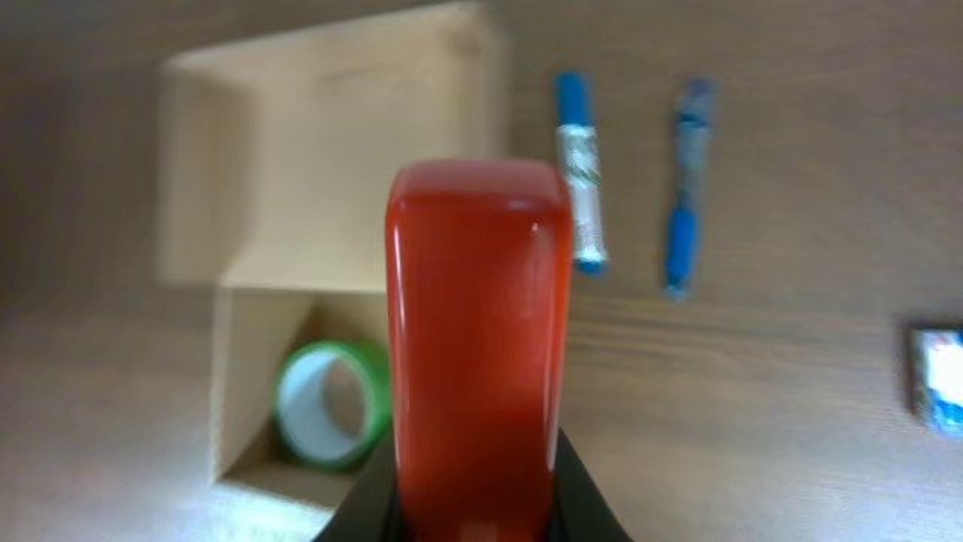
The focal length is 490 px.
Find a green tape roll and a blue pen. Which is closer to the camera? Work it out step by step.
Green tape roll: pixel (328, 449), depth: about 36.8 cm
Blue pen: pixel (697, 104), depth: about 32.0 cm
Compare the depths: 32.0 < 36.8
Closer: blue pen
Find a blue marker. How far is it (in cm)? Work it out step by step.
Position in the image: (577, 130)
Edges: (569, 72), (589, 274)
Size in pixels = sqrt((589 - 569)^2 + (274 - 72)^2) = 203 px
Real size: about 14.2 cm
Depth = focal length * real size / size in pixels = 490 * 14.2 / 203 = 34.3 cm
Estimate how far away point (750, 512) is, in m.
0.303
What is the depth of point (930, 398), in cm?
26.3
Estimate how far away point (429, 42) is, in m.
0.265
